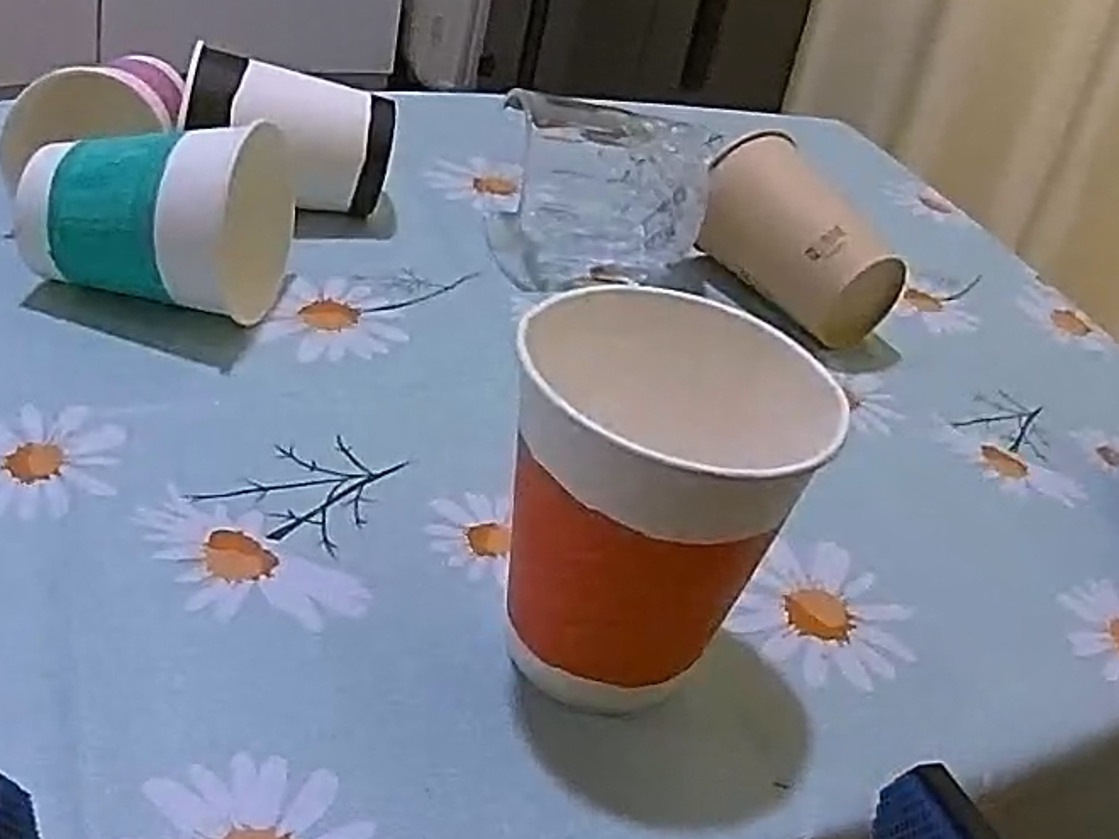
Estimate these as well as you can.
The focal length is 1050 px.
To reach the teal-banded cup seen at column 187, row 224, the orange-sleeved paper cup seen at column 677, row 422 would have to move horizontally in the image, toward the left.
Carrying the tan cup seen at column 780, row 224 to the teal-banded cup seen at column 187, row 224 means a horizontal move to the left in the frame.
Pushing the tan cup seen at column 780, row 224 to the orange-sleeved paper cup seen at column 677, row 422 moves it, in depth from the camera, closer
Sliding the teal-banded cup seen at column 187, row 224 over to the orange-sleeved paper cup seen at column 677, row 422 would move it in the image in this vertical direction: down.
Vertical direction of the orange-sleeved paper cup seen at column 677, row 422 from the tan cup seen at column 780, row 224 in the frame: down
